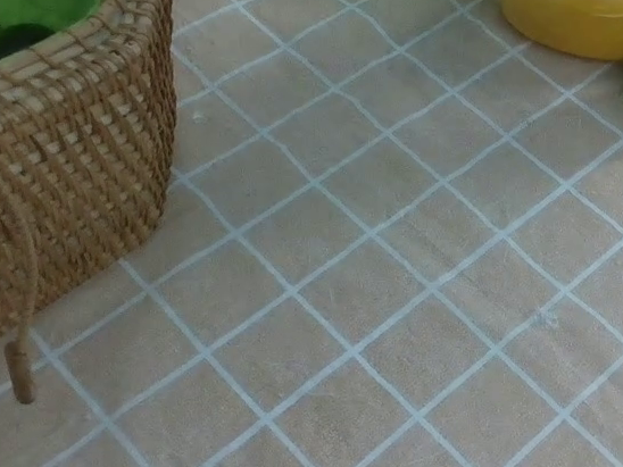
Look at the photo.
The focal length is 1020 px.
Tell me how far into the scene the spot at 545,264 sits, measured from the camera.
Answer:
49 centimeters
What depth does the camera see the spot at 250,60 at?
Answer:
55 centimeters
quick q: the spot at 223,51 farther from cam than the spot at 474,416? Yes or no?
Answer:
Yes
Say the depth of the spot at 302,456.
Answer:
42 centimeters
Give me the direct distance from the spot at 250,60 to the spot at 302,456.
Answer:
23 centimeters
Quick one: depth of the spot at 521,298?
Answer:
47 centimeters
